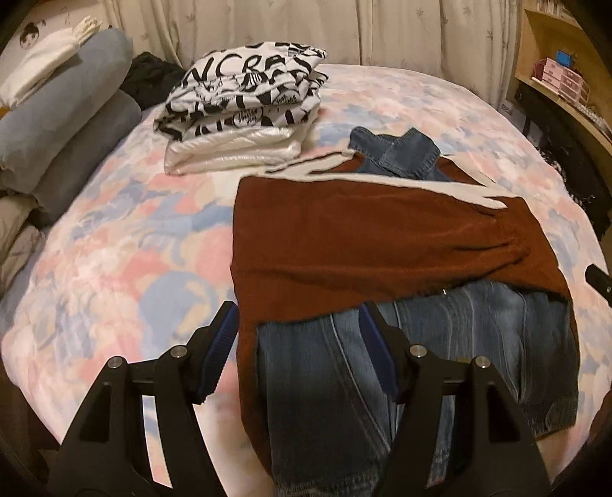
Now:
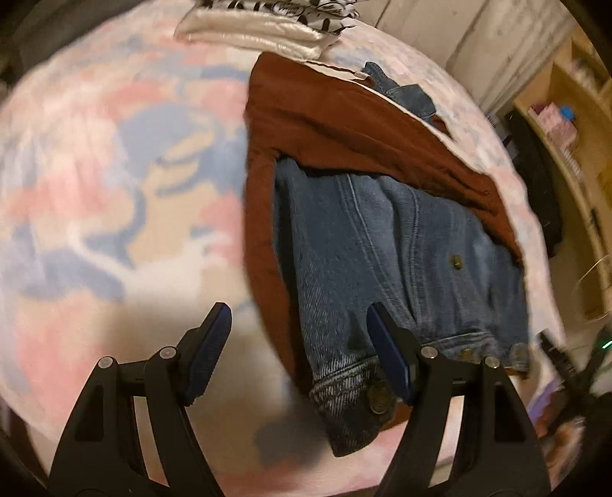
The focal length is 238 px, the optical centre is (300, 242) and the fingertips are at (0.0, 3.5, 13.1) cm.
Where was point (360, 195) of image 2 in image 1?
[343, 336]
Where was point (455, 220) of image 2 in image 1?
[456, 322]
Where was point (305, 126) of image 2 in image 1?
[282, 279]
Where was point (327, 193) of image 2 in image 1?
[311, 339]
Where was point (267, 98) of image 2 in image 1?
[245, 254]
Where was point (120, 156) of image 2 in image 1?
[148, 333]
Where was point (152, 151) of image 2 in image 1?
[167, 327]
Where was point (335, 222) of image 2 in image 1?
[319, 367]
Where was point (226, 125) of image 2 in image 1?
[218, 292]
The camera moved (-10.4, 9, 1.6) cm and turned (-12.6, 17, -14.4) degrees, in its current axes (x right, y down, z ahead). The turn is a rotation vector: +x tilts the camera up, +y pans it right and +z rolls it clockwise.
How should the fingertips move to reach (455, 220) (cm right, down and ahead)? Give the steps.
In image 1: (456, 322)
Lens distortion: large, but it mostly cancels out here
Corrected for the turn = (456, 322) rotated by (12.6, -17, 14.4) degrees = (351, 283)
Shift in x = 351 − 455 = -104 px
Pixels from centre = 351 − 300 = 51 px
Depth = (focal length × move right − pixels from centre × move ahead) ÷ shift = (238 × (-10.4) − 51 × 1.6) ÷ (-104) = (-2475.2 − 81.6) ÷ (-104) = -2556.8 ÷ (-104) = 24.6 cm
Right of the camera ≈ 19.1 cm
Down from the camera ≈ -2.7 cm
From the fingertips = (right, down, depth) − fingertips = (19.1, -2.7, 24.6) − (0.0, 3.5, 13.1) = (19.1, -6.2, 11.5) cm
Would closing now pinch that exact spot? no
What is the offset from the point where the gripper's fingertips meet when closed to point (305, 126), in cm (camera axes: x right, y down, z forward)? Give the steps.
In image 1: (282, 279)
Lens distortion: small
Corrected for the turn = (282, 279) rotated by (12.6, -17, 14.4) degrees = (205, 212)
Shift in x = 205 − 305 = -100 px
Pixels from centre = 205 − 300 = -95 px
Depth = (focal length × move right − pixels from centre × move ahead) ÷ shift = (238 × (-10.4) − (-95) × 1.6) ÷ (-100) = (-2475.2 − (-152)) ÷ (-100) = -2323.2 ÷ (-100) = 23.2 cm
Right of the camera ≈ 0.5 cm
Down from the camera ≈ -12.3 cm
From the fingertips = (right, down, depth) − fingertips = (0.5, -12.3, 23.2) − (0.0, 3.5, 13.1) = (0.5, -15.8, 10.1) cm
Would closing now pinch that exact spot? no
